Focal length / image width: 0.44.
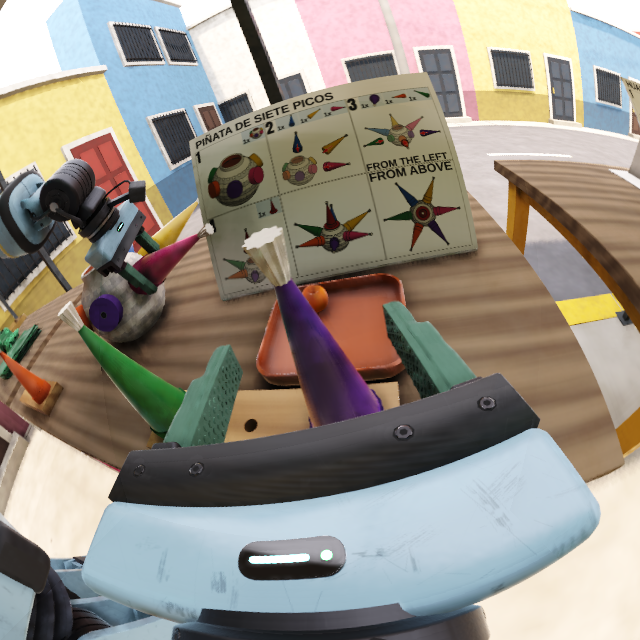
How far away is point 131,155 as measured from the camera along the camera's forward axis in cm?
342.9

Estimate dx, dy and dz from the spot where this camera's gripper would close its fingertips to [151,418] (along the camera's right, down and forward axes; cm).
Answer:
(-15.6, 8.4, 7.4)

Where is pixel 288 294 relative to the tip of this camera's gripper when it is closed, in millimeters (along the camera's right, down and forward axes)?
(-7, -22, -32)

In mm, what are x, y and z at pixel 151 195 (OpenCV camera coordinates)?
(-2943, -2175, 3962)

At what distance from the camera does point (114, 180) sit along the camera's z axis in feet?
10.15

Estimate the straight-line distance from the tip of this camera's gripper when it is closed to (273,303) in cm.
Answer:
27.1

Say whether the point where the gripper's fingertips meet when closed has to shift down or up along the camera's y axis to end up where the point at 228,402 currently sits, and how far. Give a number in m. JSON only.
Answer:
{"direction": "down", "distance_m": 0.028}

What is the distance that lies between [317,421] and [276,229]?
0.410ft

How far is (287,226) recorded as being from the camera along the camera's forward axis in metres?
0.41

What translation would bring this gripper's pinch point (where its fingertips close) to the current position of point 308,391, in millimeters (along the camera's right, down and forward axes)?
(-1, 30, 5)

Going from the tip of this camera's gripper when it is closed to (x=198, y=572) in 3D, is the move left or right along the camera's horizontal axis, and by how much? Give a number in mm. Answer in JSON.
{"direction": "left", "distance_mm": 16}

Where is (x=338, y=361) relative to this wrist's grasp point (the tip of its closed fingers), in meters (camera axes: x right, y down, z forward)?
(0.016, 0.011, -0.003)

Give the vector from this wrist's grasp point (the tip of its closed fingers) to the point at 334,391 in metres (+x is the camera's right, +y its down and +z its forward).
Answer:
(0.014, 0.029, 0.001)

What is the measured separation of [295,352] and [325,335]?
0.02 m

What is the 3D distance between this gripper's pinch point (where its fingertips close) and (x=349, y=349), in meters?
0.16

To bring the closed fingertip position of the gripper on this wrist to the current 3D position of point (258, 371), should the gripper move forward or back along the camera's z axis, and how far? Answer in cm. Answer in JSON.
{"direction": "forward", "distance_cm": 17.3}

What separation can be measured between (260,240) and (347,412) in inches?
4.49

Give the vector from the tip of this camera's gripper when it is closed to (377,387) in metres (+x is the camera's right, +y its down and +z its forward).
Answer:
(0.057, 0.048, 0.086)

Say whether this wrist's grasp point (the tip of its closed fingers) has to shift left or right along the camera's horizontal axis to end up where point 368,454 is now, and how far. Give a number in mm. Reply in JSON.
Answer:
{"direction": "right", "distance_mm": 16}

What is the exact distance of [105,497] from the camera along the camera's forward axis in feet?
3.38
